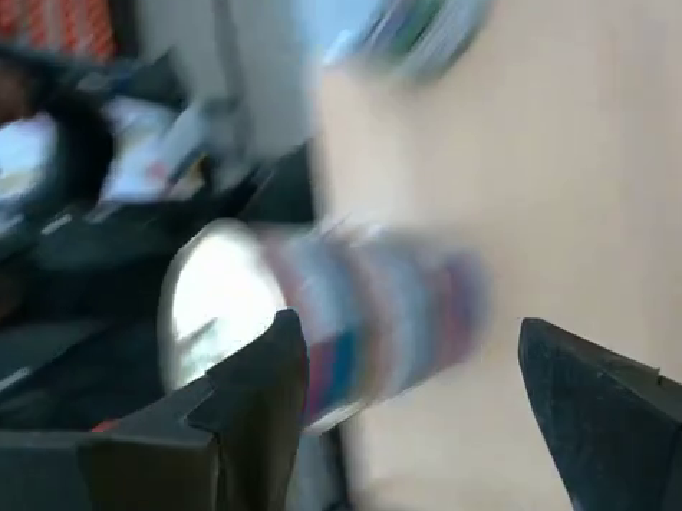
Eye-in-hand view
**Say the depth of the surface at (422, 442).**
26.0 cm.

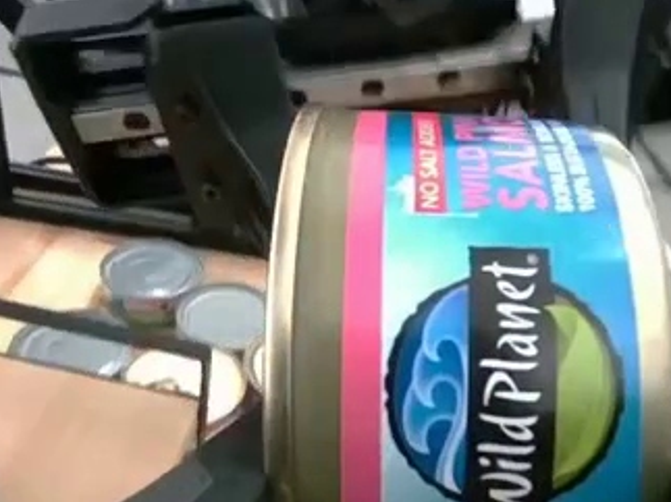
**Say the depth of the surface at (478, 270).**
7.1 cm.

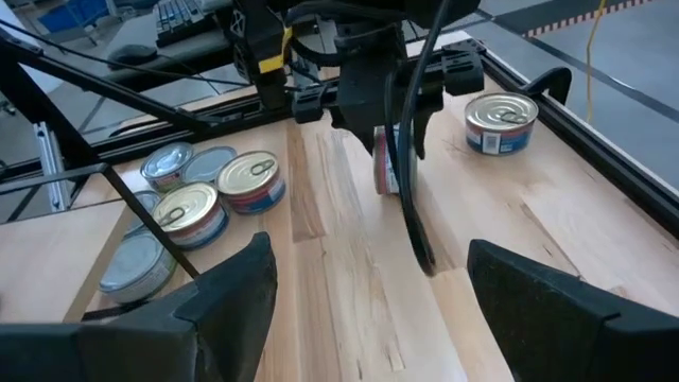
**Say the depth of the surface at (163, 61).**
79.1 cm.

